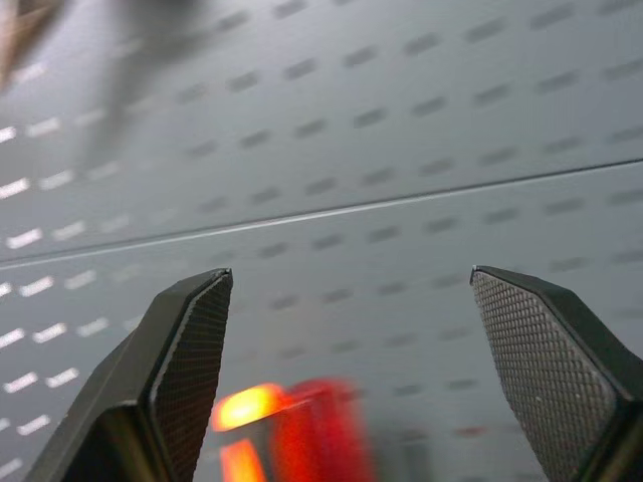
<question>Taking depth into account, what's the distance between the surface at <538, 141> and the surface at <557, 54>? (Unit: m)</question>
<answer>roughly 0.038m</answer>
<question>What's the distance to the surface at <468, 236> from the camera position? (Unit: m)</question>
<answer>roughly 0.185m</answer>
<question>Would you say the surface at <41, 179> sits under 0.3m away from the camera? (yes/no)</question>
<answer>yes</answer>
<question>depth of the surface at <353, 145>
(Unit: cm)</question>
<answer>roughly 18.8cm</answer>
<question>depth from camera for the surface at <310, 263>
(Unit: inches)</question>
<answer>roughly 7.7in</answer>
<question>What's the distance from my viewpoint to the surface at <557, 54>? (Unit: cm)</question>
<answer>roughly 17.3cm</answer>
